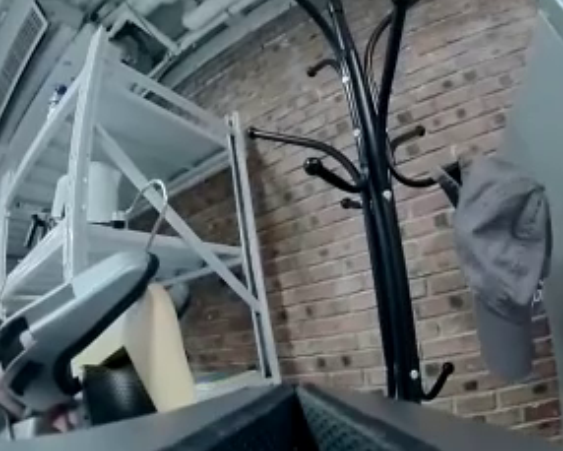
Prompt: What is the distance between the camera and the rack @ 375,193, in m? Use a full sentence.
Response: The rack @ 375,193 appears at a camera distance of 0.406 m.

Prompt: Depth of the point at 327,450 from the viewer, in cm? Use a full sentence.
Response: Looking through the camera, the point at 327,450 is about 8.2 cm away.

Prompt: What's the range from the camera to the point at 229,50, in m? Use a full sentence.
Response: From the lens, the point at 229,50 is about 1.423 m away.

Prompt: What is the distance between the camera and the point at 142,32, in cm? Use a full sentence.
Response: Looking through the camera, the point at 142,32 is about 148.6 cm away.

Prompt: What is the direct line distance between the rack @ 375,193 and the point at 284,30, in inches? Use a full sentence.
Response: Between the rack @ 375,193 and the point at 284,30, the distance is 47.3 in.

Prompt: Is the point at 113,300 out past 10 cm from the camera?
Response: Yes.

